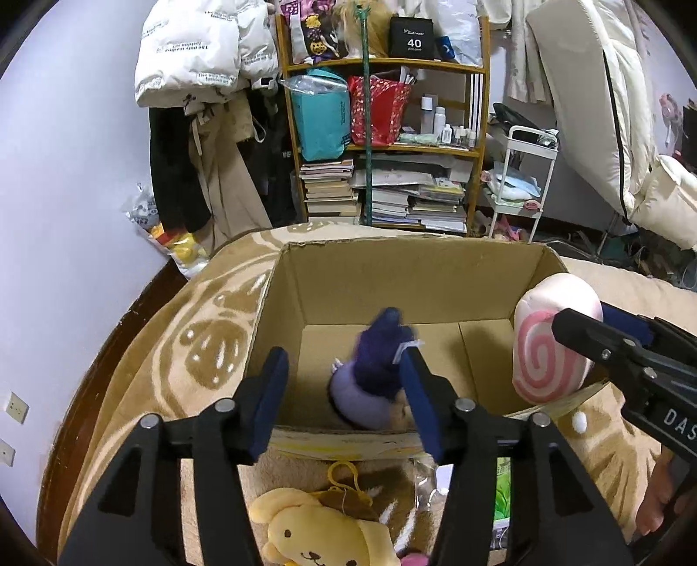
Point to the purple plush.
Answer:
[375,374]

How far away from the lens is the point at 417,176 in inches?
37.18

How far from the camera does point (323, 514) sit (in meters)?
0.130

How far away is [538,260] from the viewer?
0.214 m

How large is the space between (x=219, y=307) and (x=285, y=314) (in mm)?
180

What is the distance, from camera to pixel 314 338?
0.891ft

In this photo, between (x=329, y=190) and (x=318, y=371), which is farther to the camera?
(x=329, y=190)

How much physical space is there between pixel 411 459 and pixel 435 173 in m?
1.015

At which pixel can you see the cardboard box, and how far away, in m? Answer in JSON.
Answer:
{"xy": [392, 278], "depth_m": 0.236}

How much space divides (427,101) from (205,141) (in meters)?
0.785

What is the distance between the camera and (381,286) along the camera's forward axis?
0.242 m

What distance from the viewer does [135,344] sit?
342 millimetres

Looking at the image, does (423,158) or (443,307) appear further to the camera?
(423,158)

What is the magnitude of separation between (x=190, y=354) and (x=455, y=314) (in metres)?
0.313

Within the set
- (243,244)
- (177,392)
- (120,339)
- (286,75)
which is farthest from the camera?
(120,339)

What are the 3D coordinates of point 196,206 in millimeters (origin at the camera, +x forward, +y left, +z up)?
(817, 523, 274)

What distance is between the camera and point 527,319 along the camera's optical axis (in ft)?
0.424

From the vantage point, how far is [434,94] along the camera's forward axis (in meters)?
0.874

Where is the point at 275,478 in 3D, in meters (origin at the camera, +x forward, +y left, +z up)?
(0.176, 0.058, -0.162)
